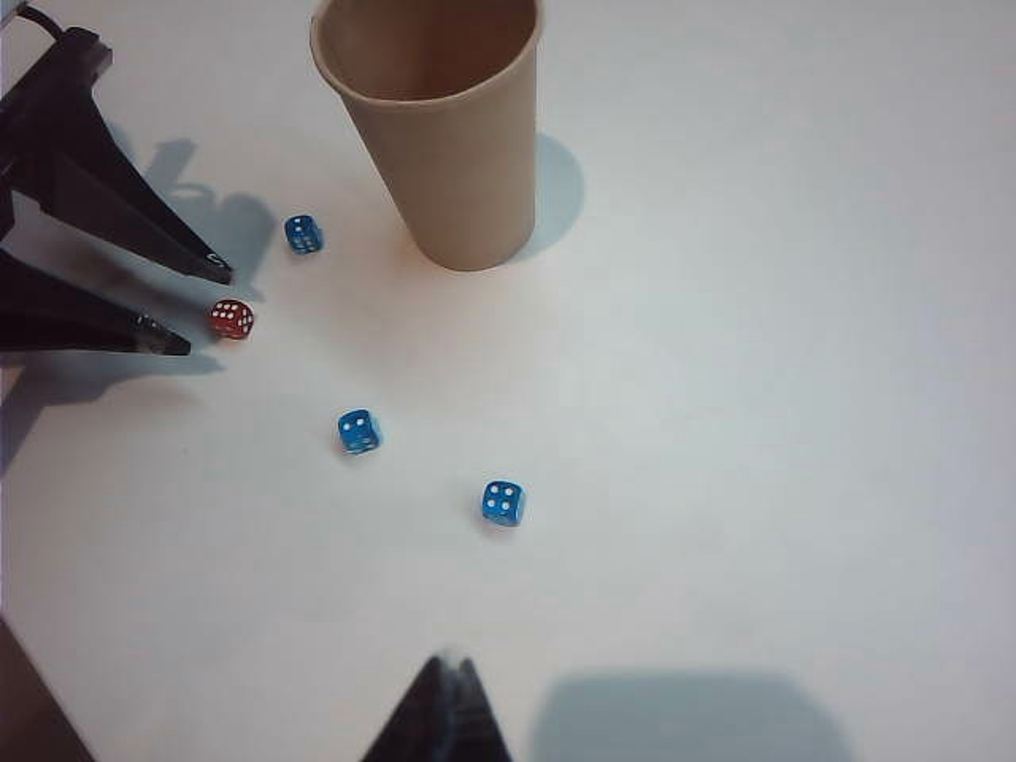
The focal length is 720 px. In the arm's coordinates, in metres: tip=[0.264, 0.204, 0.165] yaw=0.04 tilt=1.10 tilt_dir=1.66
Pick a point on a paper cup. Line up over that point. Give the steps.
Paper cup: pixel (432, 78)
Spot straight below the gripper: (531, 749)
Gap right in the picture ≈ -0.035 m
Gap up in the picture ≈ 0.222 m
Picture right, in the arm's axes = (cos(yaw), sin(yaw)) = (cos(0.04), sin(0.04)) = (0.999, 0.040)
Picture up, in the arm's axes = (-sin(yaw), cos(yaw)) = (-0.040, 0.999)
Move = gap right × picture right + gap up × picture up = -0.035 × (0.999, 0.040) + 0.222 × (-0.040, 0.999) = (-0.044, 0.220) m
Target = tip + move = (0.264, 0.204) + (-0.044, 0.220) = (0.220, 0.424) m
Distance to move = √((-0.044)² + 0.220²) = 0.224 m
Lined up already (within 0.02 m)? 0.224 ≥ 0.02, so no
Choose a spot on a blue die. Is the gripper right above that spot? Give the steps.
Blue die: pixel (502, 496)
Spot straight below the gripper: (531, 749)
Gap right in the picture ≈ -0.009 m
Gap up in the picture ≈ 0.071 m
Picture right, in the arm's axes = (cos(yaw), sin(yaw)) = (cos(0.04), sin(0.04)) = (0.999, 0.040)
Picture up, in the arm's axes = (-sin(yaw), cos(yaw)) = (-0.040, 0.999)
Move = gap right × picture right + gap up × picture up = -0.009 × (0.999, 0.040) + 0.071 × (-0.040, 0.999) = (-0.012, 0.071) m
Target = tip + move = (0.264, 0.204) + (-0.012, 0.071) = (0.252, 0.275) m
Distance to move = √((-0.012)² + 0.071²) = 0.072 m
Lined up (within 0.02 m)? 0.072 ≥ 0.02, so no
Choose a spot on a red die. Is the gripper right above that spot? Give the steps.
Red die: pixel (230, 316)
Spot straight below the gripper: (531, 749)
Gap right in the picture ≈ -0.118 m
Gap up in the picture ≈ 0.148 m
Picture right, in the arm's axes = (cos(yaw), sin(yaw)) = (cos(0.04), sin(0.04)) = (0.999, 0.040)
Picture up, in the arm's axes = (-sin(yaw), cos(yaw)) = (-0.040, 0.999)
Move = gap right × picture right + gap up × picture up = -0.118 × (0.999, 0.040) + 0.148 × (-0.040, 0.999) = (-0.124, 0.143) m
Target = tip + move = (0.264, 0.204) + (-0.124, 0.143) = (0.140, 0.347) m
Distance to move = √((-0.124)² + 0.143²) = 0.189 m
Lined up (within 0.02 m)? 0.189 ≥ 0.02, so no
